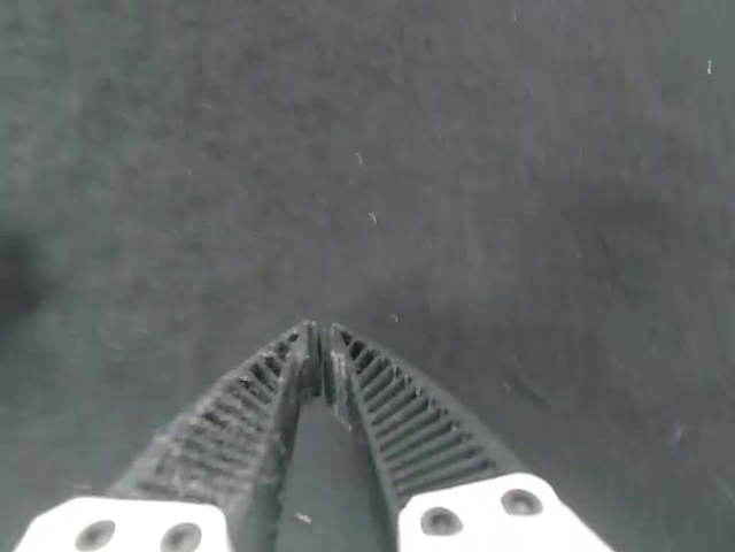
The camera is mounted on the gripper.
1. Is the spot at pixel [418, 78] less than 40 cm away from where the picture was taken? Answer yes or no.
yes
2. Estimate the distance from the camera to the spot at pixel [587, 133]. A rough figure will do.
21 cm
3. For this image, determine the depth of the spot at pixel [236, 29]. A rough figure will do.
20 cm
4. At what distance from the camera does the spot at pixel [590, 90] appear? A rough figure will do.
22 cm
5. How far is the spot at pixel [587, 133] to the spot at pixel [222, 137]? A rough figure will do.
14 cm
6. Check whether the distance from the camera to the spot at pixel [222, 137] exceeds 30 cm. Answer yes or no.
no
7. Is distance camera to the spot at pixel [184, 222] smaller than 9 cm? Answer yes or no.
no
